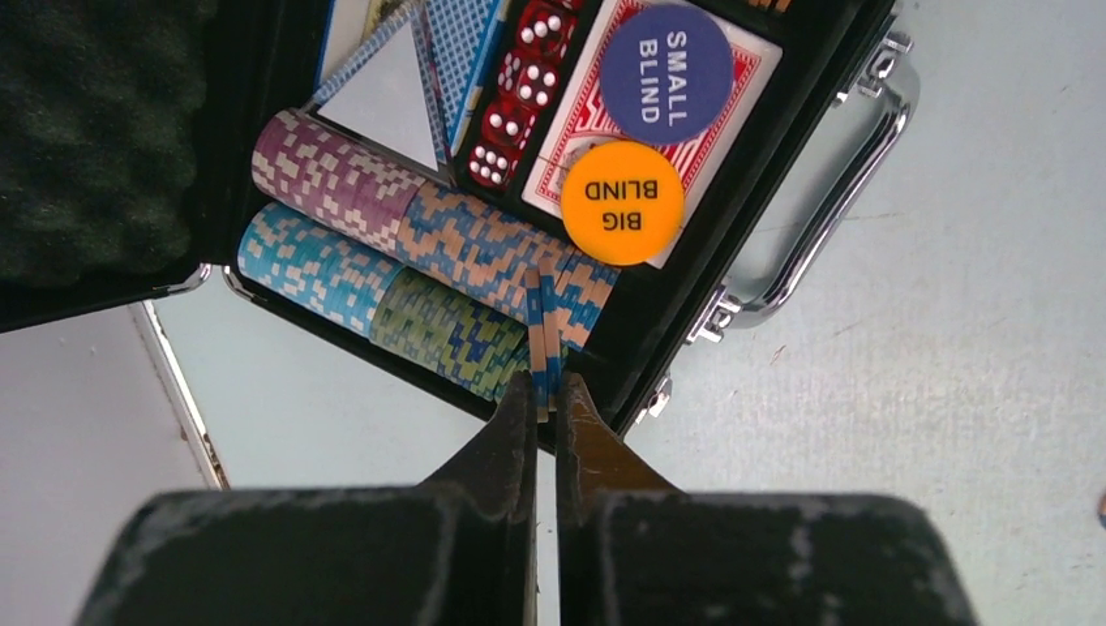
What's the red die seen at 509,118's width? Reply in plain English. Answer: Measured across, the red die seen at 509,118 comes to 1.9 centimeters.
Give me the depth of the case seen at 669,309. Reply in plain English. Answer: Relative to the camera, the case seen at 669,309 sits at a depth of 22.2 centimeters.
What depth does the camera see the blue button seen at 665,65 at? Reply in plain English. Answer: Relative to the camera, the blue button seen at 665,65 sits at a depth of 19.9 centimeters.
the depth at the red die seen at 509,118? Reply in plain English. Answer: The distance from the camera to the red die seen at 509,118 is 22.1 centimeters.
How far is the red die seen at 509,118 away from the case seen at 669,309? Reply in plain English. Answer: The real-world distance between the red die seen at 509,118 and the case seen at 669,309 is approximately 9.9 centimeters.
